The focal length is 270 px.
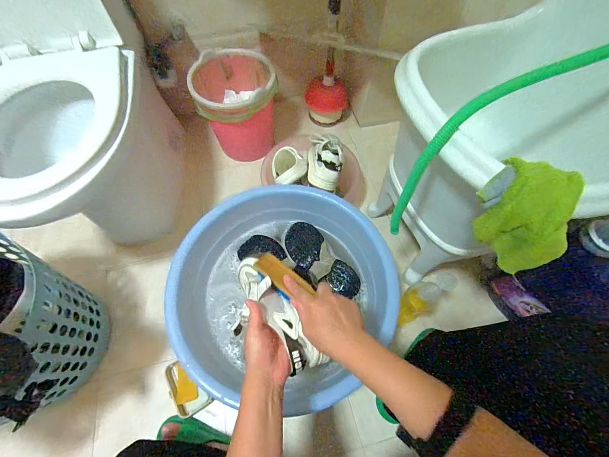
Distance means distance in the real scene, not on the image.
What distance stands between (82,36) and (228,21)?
0.417m

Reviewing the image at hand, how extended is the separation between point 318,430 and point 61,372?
56.8 cm

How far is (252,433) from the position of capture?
33.2cm

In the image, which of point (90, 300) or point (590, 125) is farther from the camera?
point (90, 300)

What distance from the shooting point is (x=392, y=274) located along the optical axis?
0.599 m

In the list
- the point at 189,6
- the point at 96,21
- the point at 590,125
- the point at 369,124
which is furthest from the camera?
the point at 369,124

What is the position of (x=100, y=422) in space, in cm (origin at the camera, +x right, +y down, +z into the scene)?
(-48.9, 46.6, 65.6)

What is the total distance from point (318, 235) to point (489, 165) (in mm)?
449

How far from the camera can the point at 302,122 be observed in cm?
111.6

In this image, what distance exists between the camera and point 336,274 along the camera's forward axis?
715 millimetres

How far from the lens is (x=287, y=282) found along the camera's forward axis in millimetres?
459

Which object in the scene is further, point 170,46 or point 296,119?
point 296,119

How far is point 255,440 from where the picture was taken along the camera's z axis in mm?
329

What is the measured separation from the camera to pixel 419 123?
17.14 inches

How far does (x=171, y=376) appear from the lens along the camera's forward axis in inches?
26.86

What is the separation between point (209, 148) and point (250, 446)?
901 millimetres

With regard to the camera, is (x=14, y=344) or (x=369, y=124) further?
(x=369, y=124)

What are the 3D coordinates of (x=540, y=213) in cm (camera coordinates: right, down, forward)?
(29.5, -1.9, 34.3)

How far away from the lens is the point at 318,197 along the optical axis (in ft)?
2.323

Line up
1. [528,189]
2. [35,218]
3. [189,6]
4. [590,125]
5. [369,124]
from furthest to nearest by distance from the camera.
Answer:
[369,124], [189,6], [590,125], [35,218], [528,189]

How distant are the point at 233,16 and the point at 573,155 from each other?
972 millimetres

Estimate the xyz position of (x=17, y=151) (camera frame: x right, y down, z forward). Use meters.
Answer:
(-0.649, -0.174, 0.617)

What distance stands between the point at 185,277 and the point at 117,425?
38.2cm
